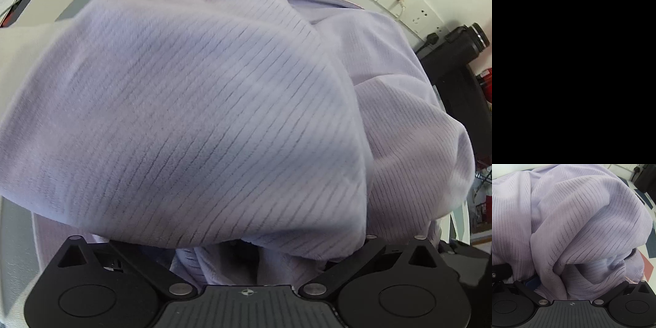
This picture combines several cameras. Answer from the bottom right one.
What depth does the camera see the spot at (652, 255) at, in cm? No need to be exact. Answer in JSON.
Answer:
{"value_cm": 22}
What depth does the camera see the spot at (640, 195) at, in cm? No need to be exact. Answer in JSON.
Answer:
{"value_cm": 34}
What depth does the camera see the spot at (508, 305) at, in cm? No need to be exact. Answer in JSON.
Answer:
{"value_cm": 4}
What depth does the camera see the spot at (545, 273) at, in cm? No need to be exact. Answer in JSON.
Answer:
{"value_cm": 9}
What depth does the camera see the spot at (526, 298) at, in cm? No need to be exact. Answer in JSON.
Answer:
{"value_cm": 5}
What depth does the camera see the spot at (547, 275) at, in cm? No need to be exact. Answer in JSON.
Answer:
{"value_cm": 9}
